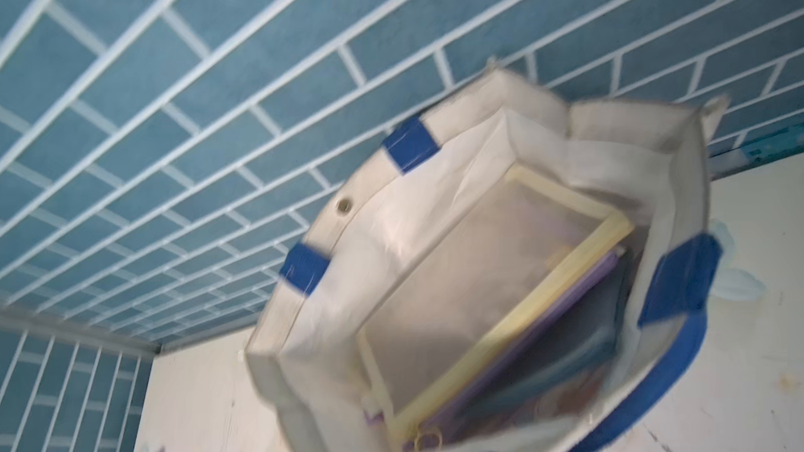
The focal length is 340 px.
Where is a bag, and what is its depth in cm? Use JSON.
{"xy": [320, 328], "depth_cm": 32.2}
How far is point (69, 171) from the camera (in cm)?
34.1
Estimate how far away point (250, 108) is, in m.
0.294
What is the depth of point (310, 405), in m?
0.261
